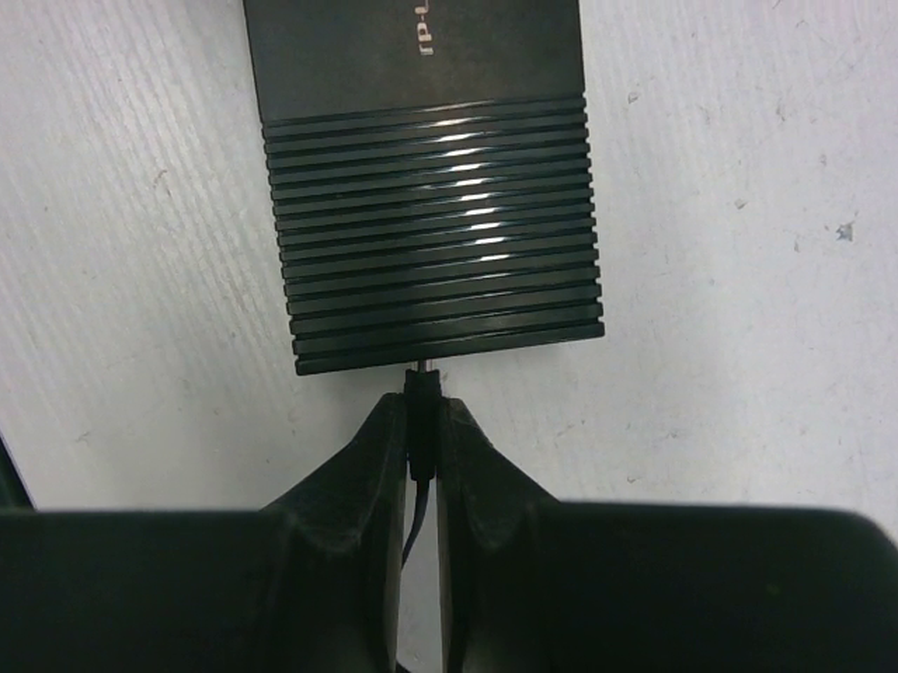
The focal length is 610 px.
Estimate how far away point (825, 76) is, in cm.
15.3
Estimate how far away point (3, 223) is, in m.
0.14
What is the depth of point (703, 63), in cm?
15.0
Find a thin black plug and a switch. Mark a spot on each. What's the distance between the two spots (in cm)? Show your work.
Thin black plug: pixel (418, 390), depth ≈ 13.6 cm
Switch: pixel (432, 211), depth ≈ 12.2 cm
Difference across the image ≈ 3.7 cm
Depth difference = 13.6 - 12.2 = 1.4 cm
Straight-line distance = √(difference across the image² + depth difference²) = √(3.7² + 1.4²) = 4.0 cm
